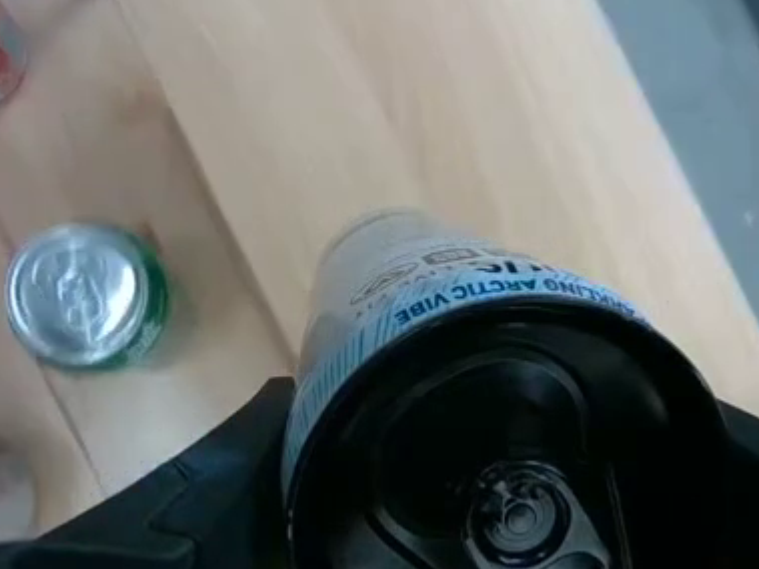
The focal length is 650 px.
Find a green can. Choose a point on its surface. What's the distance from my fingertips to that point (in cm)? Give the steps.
Where the fingertips would meet: at (503, 414), depth ≈ 10.9 cm
Green can: at (87, 287), depth ≈ 26.1 cm
Forward = object depth - fingertip depth = 26.1 - 10.9 = 15.2 cm
Right of the fingertips ≈ -15.3 cm
Down from the fingertips ≈ -2.5 cm
Total distance = √(forward² + right² + down²) = √(15.2² + (-15.3)² + (-2.5)²) = 21.7 cm
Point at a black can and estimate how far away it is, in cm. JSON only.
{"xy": [505, 441], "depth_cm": 7.6}
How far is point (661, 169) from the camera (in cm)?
30.2
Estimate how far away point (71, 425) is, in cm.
36.4
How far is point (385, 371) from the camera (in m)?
0.072
